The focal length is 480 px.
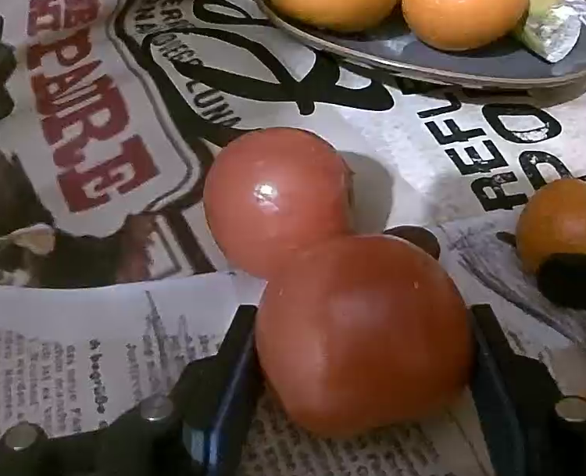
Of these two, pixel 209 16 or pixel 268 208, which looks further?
pixel 209 16

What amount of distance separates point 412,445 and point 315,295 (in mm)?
52

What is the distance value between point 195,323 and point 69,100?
0.121 m

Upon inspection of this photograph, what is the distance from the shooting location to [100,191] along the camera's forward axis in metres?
0.167

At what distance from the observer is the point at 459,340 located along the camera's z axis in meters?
0.097

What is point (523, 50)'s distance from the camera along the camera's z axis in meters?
0.217

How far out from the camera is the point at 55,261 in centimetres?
14.4

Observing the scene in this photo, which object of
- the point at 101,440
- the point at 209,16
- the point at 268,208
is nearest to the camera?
the point at 101,440

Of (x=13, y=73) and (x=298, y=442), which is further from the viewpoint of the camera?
(x=13, y=73)

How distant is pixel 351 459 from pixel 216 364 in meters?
0.044

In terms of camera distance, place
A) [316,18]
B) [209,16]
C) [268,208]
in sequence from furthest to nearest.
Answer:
[209,16] → [316,18] → [268,208]

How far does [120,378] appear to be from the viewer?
120 millimetres

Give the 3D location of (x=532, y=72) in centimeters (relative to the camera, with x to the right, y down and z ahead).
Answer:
(11.5, -8.0, 20.2)

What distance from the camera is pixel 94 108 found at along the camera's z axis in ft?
0.608

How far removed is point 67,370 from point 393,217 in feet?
0.380

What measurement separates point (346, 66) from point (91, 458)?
0.197 meters

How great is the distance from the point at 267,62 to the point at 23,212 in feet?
0.412

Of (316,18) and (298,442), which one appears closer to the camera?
(298,442)

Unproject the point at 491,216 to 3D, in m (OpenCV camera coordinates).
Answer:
(0.072, -0.007, 0.165)

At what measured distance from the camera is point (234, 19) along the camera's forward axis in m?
0.250

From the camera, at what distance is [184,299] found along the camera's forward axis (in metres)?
0.141

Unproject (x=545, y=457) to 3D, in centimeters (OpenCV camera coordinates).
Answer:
(4.0, 3.8, 6.6)

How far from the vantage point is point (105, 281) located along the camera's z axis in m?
0.142
